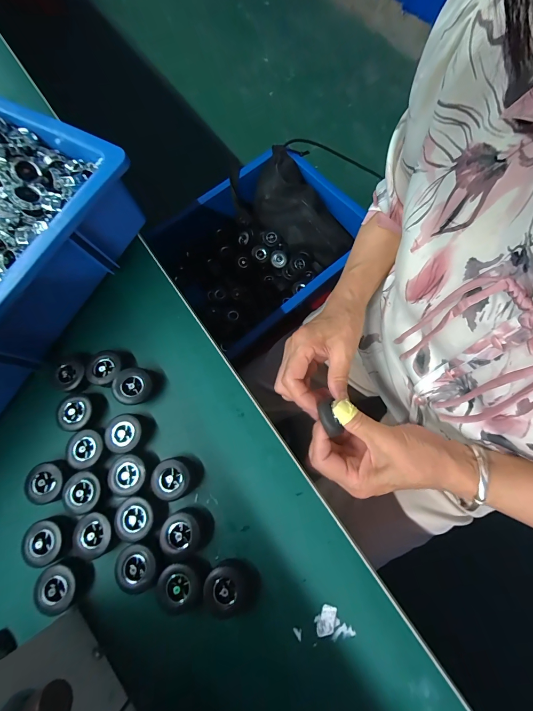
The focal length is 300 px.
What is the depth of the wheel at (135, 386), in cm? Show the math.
Edge pixels: (111, 386), (159, 386)
Actual size ≈ 4.9 cm
Size in pixels = 159 - 111 = 48 px
Depth = focal length · actual size / size in pixels = 300 · 4.9 / 48 = 30.6 cm
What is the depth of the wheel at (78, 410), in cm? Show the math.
Edge pixels: (56, 412), (104, 412)
Actual size ≈ 4.9 cm
Size in pixels = 104 - 56 = 48 px
Depth = focal length · actual size / size in pixels = 300 · 4.9 / 48 = 30.6 cm
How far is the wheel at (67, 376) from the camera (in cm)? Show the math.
Edge pixels: (70, 358), (70, 391)
Actual size ≈ 3.5 cm
Size in pixels = 391 - 358 = 33 px
Depth = focal length · actual size / size in pixels = 300 · 3.5 / 33 = 31.8 cm
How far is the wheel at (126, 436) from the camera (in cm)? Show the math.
Edge pixels: (104, 433), (153, 433)
Actual size ≈ 4.8 cm
Size in pixels = 153 - 104 = 49 px
Depth = focal length · actual size / size in pixels = 300 · 4.8 / 49 = 29.4 cm
